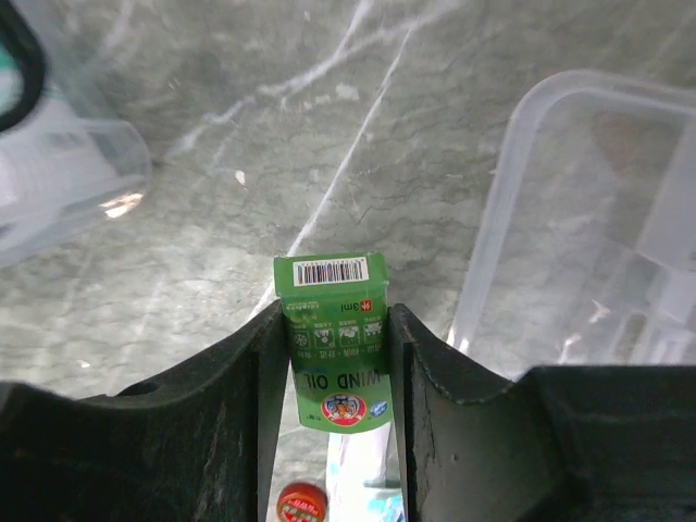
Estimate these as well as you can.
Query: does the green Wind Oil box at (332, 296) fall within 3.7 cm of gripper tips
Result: Yes
